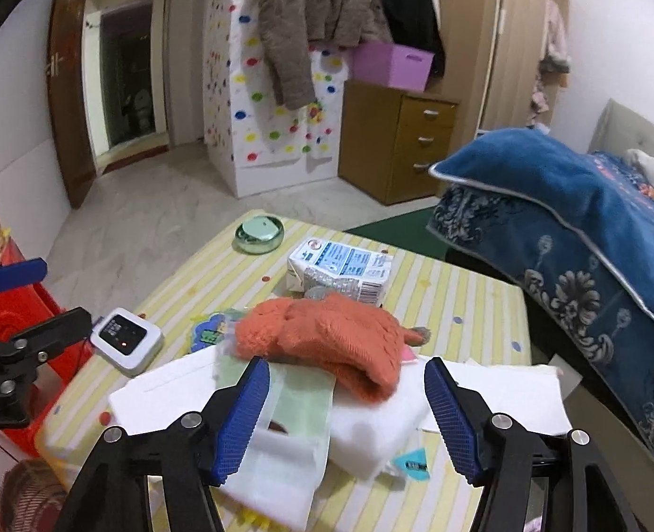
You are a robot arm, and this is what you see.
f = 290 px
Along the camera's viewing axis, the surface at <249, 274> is 35.4cm out.
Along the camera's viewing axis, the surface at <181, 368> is 18.2cm out.
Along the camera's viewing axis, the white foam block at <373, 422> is 14.4cm out.
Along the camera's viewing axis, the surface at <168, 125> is 235.1cm out.
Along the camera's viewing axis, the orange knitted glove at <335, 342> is 14.8cm out.
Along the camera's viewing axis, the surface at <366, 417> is 14.7cm out.
